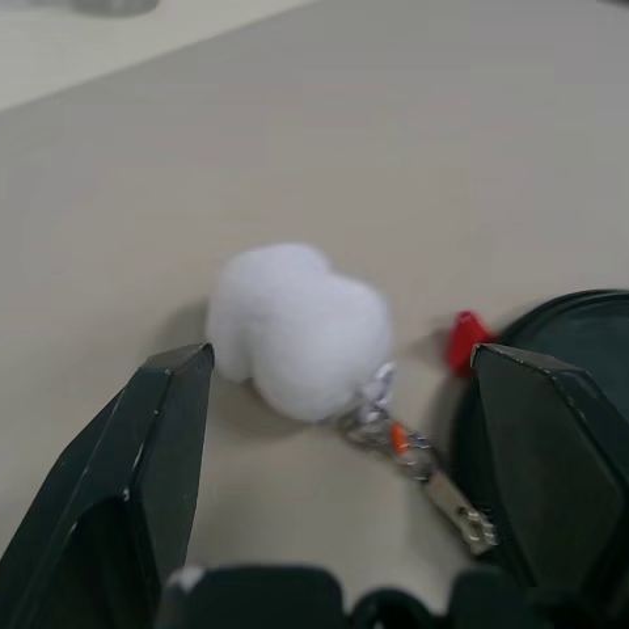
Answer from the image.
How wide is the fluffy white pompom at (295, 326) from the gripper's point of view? around 5.9cm
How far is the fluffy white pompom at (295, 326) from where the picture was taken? around 15.6cm
